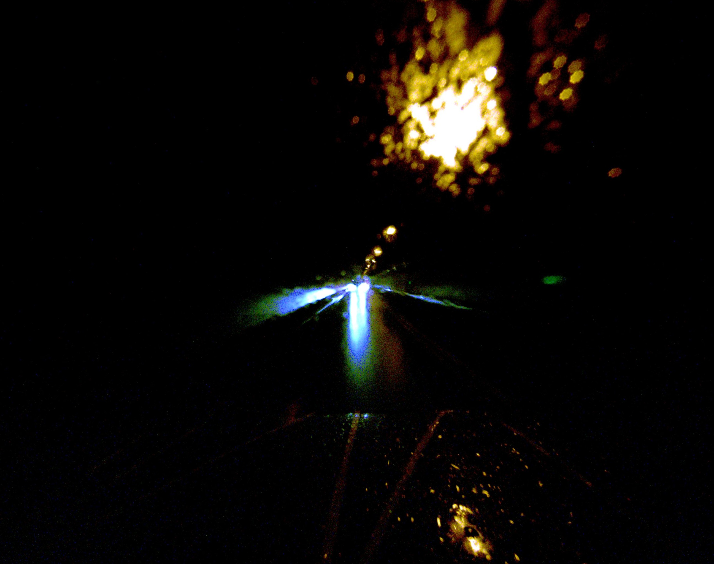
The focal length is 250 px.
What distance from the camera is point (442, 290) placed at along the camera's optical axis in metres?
20.6

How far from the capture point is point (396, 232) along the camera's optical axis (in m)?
16.7

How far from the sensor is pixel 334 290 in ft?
109

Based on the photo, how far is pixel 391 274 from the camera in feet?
181

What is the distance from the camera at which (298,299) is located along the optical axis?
14039 millimetres

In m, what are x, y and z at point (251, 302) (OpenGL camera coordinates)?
(-3.44, -0.57, -8.03)

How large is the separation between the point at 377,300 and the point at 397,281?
74.2 ft

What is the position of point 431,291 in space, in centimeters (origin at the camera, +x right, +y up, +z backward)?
(697, -65, -2402)

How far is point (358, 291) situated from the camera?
1575 inches

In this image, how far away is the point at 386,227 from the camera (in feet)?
50.0

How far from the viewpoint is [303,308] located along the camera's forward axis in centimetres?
1468

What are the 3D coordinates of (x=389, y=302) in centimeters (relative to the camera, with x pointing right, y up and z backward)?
(254, -147, -2069)

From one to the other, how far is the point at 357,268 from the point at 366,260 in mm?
27511

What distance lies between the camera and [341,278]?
49113mm
